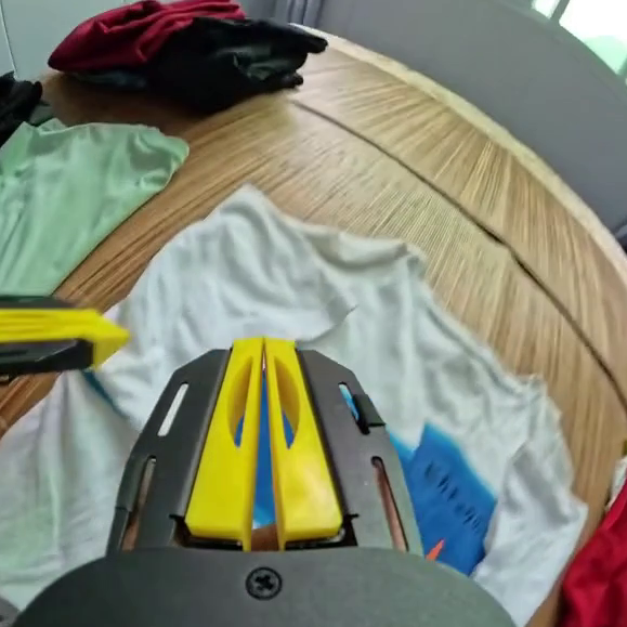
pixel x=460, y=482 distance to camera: 31.2 centimeters
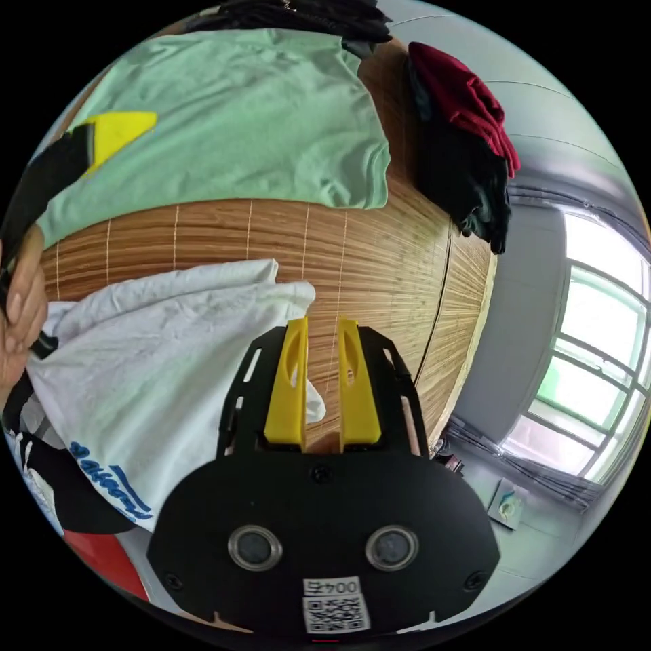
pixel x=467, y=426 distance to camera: 179.5 centimeters
